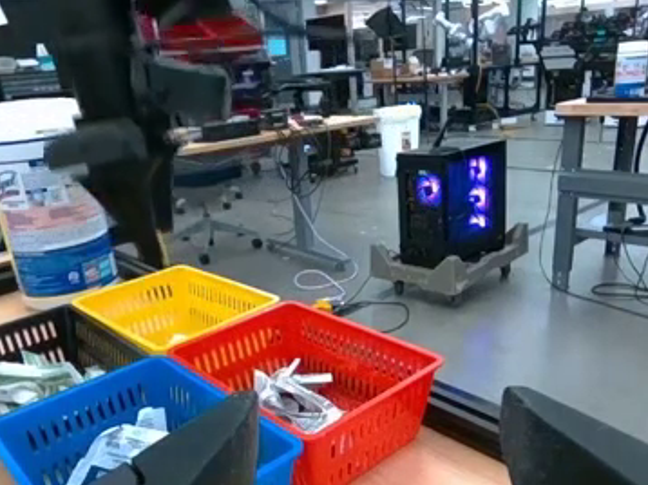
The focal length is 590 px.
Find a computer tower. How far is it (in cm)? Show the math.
Pixel: (453, 178)
Opposite edges: (451, 142), (451, 254)
Size in the image = 254 - 142 = 112 px
True size ≈ 51.9 cm
Depth = focal length × true size / size in the image = 590 × 51.9 / 112 = 273.4 cm
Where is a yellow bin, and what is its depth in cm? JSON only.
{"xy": [176, 304], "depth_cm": 57.5}
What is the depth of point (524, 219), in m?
3.58
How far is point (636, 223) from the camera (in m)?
2.90
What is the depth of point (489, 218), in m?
3.00
